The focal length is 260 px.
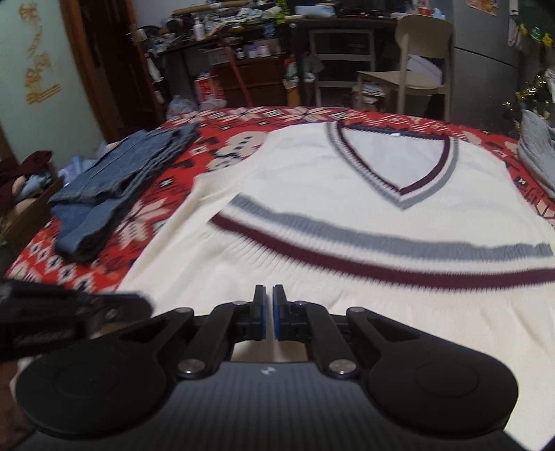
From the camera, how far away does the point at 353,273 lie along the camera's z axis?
171mm

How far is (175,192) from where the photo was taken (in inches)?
11.97

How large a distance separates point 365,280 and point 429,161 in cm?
20.7

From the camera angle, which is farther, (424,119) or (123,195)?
(424,119)

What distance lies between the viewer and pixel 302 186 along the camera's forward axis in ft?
0.841

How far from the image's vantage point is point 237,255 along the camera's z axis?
19.9 centimetres

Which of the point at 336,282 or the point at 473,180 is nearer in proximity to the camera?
the point at 336,282

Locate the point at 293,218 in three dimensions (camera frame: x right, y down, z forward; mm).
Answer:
(23, -10, 219)

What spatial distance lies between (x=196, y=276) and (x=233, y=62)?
69.33 inches

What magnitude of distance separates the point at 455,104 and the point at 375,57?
64.4 cm

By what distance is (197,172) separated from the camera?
0.331 metres

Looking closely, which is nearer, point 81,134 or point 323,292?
point 323,292

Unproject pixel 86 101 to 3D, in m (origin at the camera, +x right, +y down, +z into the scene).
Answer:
(-1.193, -0.845, 1.227)

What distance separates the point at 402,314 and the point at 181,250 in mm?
180

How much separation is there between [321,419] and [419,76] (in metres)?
1.420

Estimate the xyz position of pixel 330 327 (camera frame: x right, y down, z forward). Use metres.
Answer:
(0.020, 0.031, 0.076)

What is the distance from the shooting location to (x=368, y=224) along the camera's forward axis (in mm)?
203

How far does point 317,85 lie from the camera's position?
5.374 ft

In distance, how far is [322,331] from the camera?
0.240 ft

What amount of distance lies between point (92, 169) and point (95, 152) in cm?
142.3

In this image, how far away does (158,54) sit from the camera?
1617 mm

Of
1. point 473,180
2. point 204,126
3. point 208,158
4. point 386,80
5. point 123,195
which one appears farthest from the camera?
point 386,80

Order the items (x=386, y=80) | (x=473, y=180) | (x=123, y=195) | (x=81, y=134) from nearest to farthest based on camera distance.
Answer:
1. (x=473, y=180)
2. (x=123, y=195)
3. (x=386, y=80)
4. (x=81, y=134)
